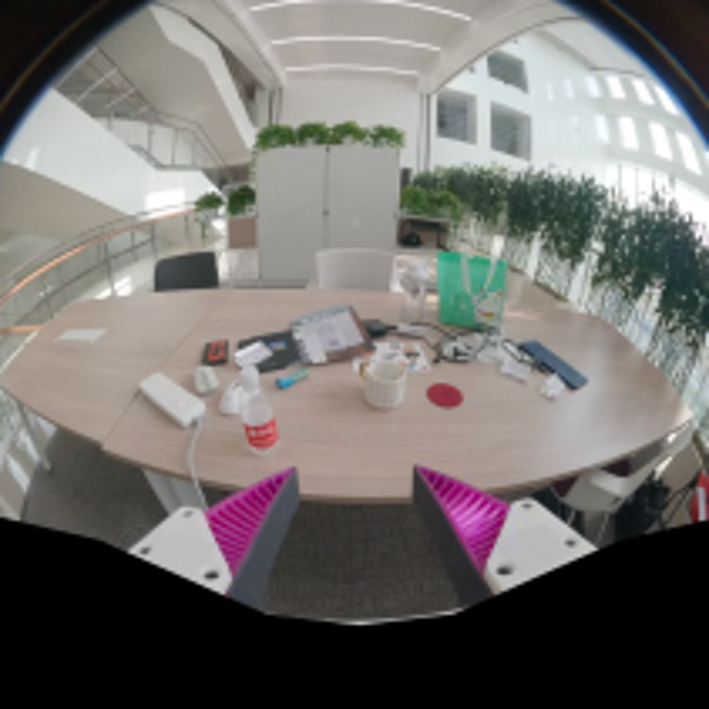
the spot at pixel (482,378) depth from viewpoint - 73.7 centimetres
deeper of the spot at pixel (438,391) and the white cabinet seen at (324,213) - the white cabinet seen at (324,213)
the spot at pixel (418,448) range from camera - 53.1 centimetres
